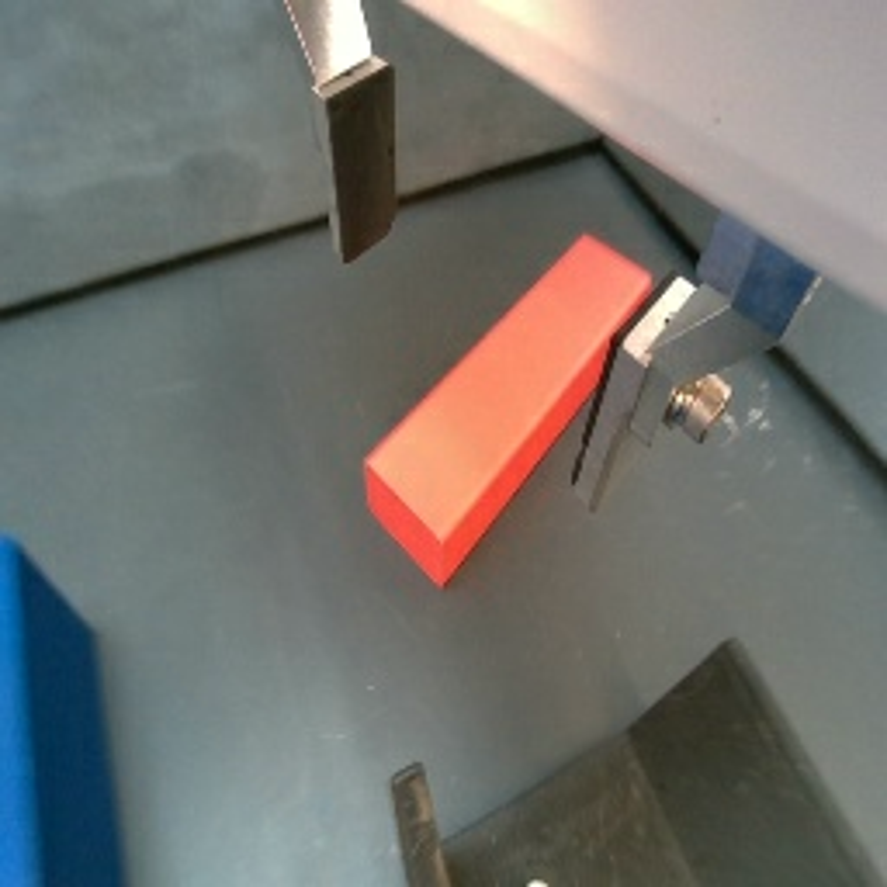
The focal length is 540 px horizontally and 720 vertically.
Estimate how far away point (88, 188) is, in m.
0.278
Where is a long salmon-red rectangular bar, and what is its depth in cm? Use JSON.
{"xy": [452, 466], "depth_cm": 20.2}
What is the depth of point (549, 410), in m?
0.219
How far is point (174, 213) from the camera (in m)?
0.291
